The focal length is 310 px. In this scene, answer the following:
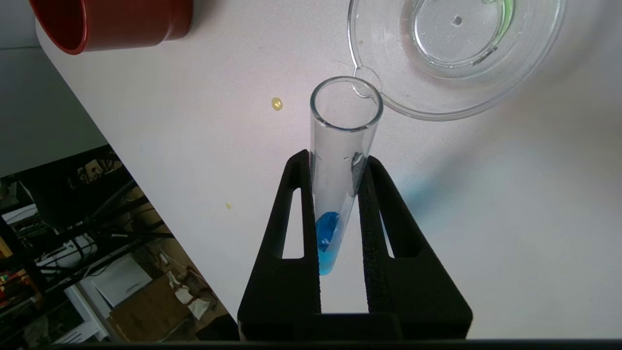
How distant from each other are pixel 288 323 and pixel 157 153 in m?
0.378

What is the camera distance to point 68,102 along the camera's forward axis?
634 mm

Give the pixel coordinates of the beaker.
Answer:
(388, 99)

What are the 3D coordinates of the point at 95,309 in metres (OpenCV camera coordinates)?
(-1.470, 0.950, 2.147)

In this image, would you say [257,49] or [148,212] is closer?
[257,49]

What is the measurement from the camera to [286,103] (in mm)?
253

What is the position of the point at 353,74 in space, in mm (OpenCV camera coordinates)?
(31, -67, 213)

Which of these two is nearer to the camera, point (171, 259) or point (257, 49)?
point (257, 49)

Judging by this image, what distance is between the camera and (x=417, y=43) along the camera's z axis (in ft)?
0.604

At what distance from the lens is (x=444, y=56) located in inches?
7.04

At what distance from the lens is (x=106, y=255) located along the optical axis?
1875 mm

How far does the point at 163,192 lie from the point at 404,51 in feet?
1.168

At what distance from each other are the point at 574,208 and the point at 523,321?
0.090 m

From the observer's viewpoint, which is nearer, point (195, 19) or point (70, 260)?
point (195, 19)

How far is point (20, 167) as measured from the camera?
720 mm

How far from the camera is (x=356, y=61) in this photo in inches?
6.52

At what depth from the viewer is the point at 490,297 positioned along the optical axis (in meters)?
0.217

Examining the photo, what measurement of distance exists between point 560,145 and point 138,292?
251.3cm
